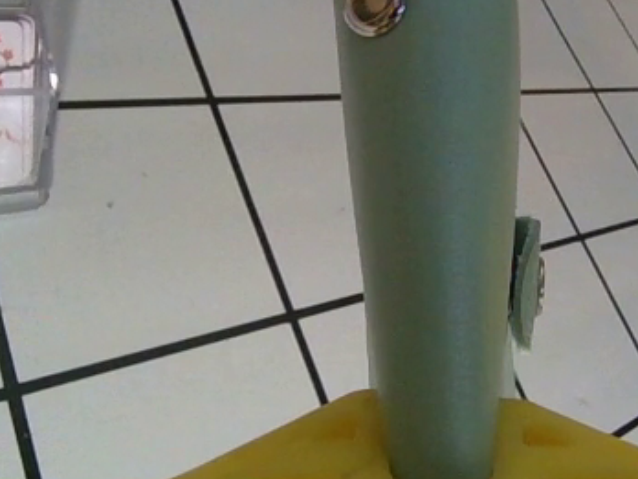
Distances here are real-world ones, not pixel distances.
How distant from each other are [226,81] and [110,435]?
0.158 metres

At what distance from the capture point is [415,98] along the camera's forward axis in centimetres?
6.8

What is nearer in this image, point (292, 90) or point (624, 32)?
point (292, 90)

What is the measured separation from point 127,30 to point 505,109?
271 millimetres

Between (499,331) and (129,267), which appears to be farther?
(129,267)

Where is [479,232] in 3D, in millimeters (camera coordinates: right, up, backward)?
(16, 1, -70)

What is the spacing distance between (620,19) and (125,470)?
1.704 feet

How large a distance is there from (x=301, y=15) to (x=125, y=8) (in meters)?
0.093

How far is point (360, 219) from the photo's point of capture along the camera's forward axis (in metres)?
0.074

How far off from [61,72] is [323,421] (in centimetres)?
24.0

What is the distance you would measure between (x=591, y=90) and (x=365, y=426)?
0.464 meters

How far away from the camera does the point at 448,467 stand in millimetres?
70

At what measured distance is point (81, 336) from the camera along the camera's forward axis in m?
0.250

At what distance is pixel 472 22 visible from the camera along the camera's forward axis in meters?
0.069

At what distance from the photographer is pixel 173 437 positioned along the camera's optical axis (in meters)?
0.250

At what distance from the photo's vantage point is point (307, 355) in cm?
28.7

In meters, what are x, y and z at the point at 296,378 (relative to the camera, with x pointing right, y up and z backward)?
(-0.008, -0.051, -0.280)

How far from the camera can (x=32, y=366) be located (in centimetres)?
23.9

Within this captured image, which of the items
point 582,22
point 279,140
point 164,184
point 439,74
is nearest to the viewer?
point 439,74

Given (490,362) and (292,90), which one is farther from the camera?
(292,90)

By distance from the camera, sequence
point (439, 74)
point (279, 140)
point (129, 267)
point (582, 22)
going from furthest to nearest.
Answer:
point (582, 22), point (279, 140), point (129, 267), point (439, 74)

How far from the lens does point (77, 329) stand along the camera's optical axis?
0.821 feet

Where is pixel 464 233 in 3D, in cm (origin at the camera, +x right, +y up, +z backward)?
(1.4, 0.1, -6.9)
